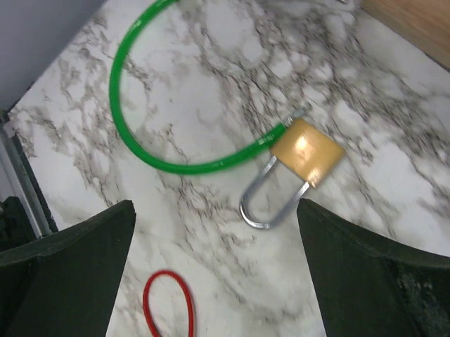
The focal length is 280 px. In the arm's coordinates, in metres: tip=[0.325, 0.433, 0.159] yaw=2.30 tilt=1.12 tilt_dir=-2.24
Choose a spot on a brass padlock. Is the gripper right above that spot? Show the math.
Brass padlock: pixel (304, 149)
Spot straight below the gripper: (270, 217)
Gap right in the picture ≈ 0.039 m
Gap up in the picture ≈ 0.062 m
Picture right, in the arm's axes = (cos(yaw), sin(yaw)) = (cos(2.30), sin(2.30)) = (-0.666, 0.746)
Picture up, in the arm's axes = (-sin(yaw), cos(yaw)) = (-0.746, -0.666)
Move = gap right × picture right + gap up × picture up = 0.039 × (-0.666, 0.746) + 0.062 × (-0.746, -0.666) = (-0.072, -0.012) m
Target = tip + move = (0.325, 0.433) + (-0.072, -0.012) = (0.253, 0.421) m
Distance to move = √((-0.072)² + (-0.012)²) = 0.073 m
Lined up (within 0.02 m)? 0.073 ≥ 0.02, so no
